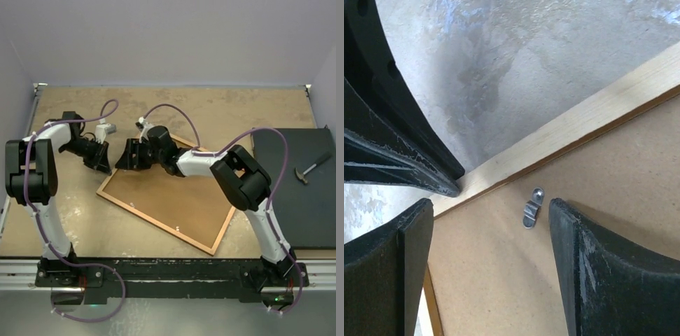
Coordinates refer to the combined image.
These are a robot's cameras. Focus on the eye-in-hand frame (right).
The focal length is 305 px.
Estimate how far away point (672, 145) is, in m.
0.118
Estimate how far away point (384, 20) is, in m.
0.307
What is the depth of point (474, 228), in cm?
19.9
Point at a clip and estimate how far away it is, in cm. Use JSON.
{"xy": [532, 208], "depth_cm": 16.2}
